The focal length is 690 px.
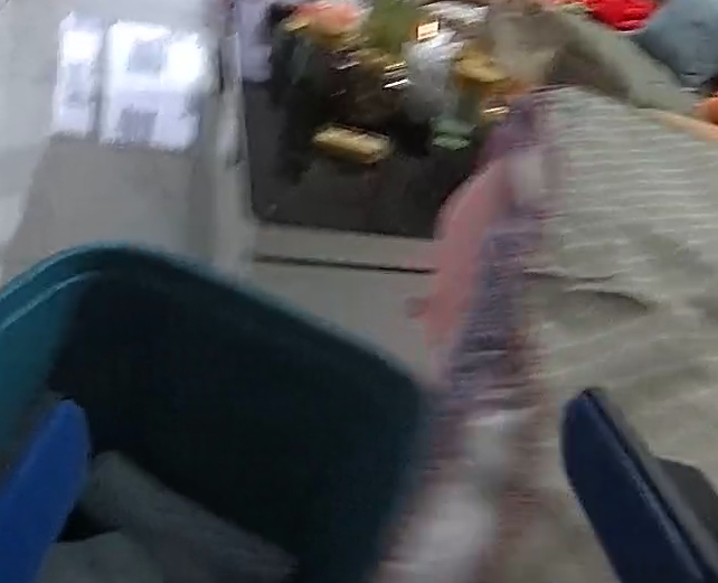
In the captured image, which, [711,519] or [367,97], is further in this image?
[367,97]

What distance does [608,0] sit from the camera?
92.18 inches

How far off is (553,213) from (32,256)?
1167 mm

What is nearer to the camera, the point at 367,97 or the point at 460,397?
the point at 460,397

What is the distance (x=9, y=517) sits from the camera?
0.082m

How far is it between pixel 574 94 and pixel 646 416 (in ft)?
0.942

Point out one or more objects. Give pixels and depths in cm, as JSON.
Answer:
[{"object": "green patterned cloth", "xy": [716, 275], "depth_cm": 28.3}]

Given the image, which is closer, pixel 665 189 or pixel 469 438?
pixel 469 438

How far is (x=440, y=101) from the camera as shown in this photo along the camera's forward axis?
1.051m

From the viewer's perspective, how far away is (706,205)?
0.348 metres

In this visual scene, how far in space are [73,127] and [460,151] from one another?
1054mm

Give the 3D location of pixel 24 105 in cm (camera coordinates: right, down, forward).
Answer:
(-88.6, -47.5, 161.9)

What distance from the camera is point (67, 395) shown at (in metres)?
0.304

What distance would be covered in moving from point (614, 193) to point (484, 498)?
209mm

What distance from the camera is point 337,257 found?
848mm

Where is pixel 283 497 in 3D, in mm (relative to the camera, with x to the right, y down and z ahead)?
(-36, 102, 327)

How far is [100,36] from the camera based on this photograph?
6.769 feet

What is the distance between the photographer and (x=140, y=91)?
183.5 centimetres
